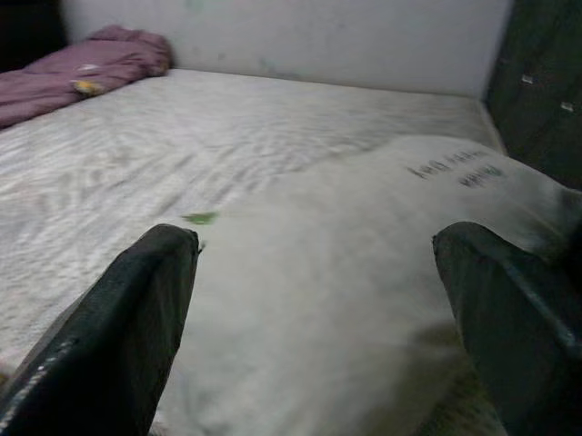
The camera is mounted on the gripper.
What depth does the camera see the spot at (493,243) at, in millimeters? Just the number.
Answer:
83
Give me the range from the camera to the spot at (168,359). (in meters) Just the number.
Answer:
0.083
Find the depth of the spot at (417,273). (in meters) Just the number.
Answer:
0.325
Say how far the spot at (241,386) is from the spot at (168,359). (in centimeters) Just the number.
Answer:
20.3
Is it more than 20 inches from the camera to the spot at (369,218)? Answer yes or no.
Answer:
No
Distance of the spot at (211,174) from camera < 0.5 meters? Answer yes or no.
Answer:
No
